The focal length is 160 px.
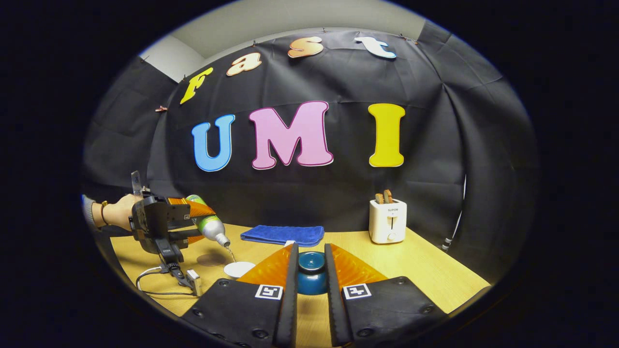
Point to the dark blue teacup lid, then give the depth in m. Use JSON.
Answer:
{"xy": [311, 273], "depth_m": 0.097}

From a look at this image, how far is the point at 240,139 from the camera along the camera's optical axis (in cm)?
70.1

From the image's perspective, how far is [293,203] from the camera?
0.704m

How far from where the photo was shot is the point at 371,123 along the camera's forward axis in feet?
1.921

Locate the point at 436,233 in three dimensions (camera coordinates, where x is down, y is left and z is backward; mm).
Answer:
(257, -519, -436)

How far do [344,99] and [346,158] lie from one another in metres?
0.310

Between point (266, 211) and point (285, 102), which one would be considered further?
point (266, 211)

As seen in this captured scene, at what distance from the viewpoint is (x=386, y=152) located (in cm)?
58.4

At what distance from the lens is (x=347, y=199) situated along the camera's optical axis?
663 mm

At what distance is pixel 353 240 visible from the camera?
1.835 ft

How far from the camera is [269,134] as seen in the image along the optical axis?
26.59 inches

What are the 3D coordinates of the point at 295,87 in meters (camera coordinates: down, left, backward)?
(-0.510, 0.077, -0.641)

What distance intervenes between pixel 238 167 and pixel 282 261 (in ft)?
2.353

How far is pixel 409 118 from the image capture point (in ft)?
1.725

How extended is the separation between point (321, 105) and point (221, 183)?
0.684 metres

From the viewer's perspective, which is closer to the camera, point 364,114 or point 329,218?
point 364,114

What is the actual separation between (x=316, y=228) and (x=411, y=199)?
46.2 centimetres

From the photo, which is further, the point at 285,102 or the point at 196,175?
the point at 196,175
